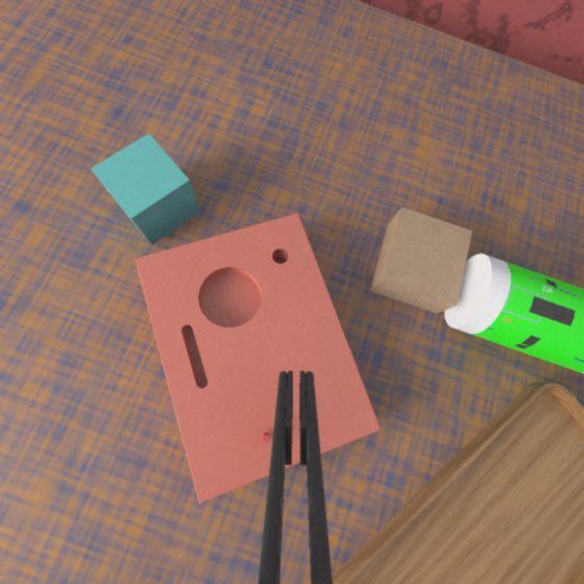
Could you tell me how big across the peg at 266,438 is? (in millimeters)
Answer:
5 millimetres
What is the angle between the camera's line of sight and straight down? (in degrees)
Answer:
15 degrees
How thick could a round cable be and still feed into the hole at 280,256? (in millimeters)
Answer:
13 millimetres
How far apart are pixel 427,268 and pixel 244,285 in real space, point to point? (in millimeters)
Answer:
152 millimetres
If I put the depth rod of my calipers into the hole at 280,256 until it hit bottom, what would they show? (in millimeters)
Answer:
19 millimetres
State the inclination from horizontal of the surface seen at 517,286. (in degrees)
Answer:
5 degrees
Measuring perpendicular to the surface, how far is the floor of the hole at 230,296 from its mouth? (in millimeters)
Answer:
12 millimetres
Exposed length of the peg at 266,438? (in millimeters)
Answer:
13 millimetres
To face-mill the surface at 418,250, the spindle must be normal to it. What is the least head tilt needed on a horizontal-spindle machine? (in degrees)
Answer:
90 degrees
